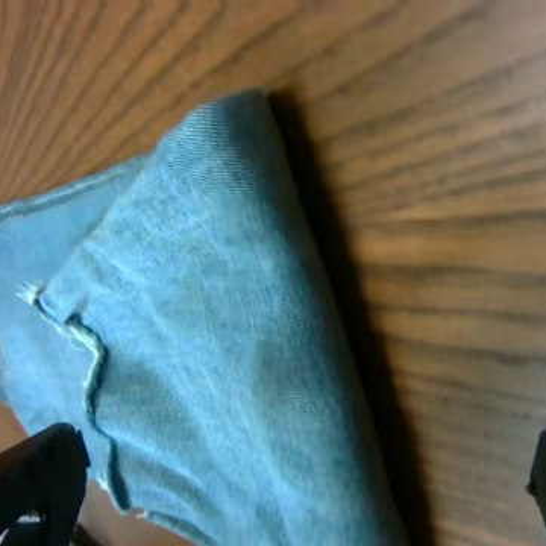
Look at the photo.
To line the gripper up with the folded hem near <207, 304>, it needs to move 1.2 in to the left.
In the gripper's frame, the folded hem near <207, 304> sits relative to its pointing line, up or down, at 0.1 in up.
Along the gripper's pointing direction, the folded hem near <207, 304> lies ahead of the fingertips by 2.1 in.
